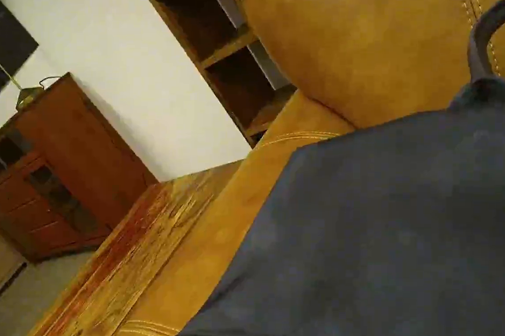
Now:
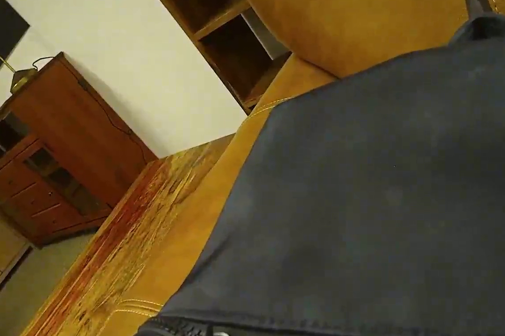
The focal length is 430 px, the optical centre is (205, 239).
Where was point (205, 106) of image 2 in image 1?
[208, 133]
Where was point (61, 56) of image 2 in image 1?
[68, 77]
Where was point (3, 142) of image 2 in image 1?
[5, 157]
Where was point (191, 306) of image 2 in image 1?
[213, 327]
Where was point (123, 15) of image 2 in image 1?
[131, 40]
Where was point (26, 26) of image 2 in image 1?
[35, 45]
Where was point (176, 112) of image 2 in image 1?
[178, 137]
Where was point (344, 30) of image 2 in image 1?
[350, 73]
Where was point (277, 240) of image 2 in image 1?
[295, 274]
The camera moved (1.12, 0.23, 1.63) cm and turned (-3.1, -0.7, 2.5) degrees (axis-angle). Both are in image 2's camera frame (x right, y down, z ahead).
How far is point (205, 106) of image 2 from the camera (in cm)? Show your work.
Match in image 1: (208, 133)
Lens distortion: small
Corrected for the turn = (208, 133) rotated by (3.1, 0.7, -2.5) degrees = (208, 108)
Shift in x = 208 − 205 = 3 px, too small to triangulate
Depth ≈ 213.0 cm
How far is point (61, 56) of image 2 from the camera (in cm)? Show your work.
Match in image 1: (68, 77)
Lens distortion: small
Corrected for the turn = (68, 77) rotated by (3.1, 0.7, -2.5) degrees = (63, 57)
Shift in x = 63 − 61 = 2 px, too small to triangulate
Depth ≈ 227.6 cm
